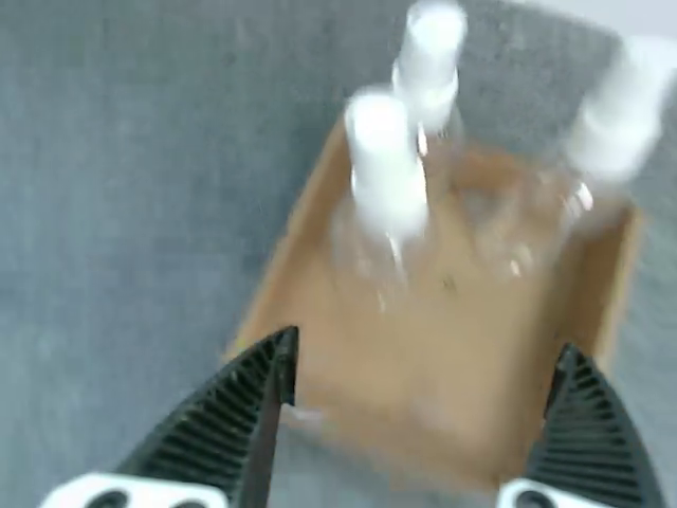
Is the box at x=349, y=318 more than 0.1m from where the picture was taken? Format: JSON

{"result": true}

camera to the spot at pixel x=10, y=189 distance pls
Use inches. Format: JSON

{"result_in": 11.1}

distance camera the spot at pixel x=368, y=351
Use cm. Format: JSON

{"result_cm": 24.4}

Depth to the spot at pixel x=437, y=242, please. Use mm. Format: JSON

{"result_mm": 259}

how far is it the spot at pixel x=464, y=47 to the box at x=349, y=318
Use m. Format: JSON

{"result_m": 0.184}

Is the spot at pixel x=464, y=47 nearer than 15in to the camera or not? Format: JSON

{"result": true}

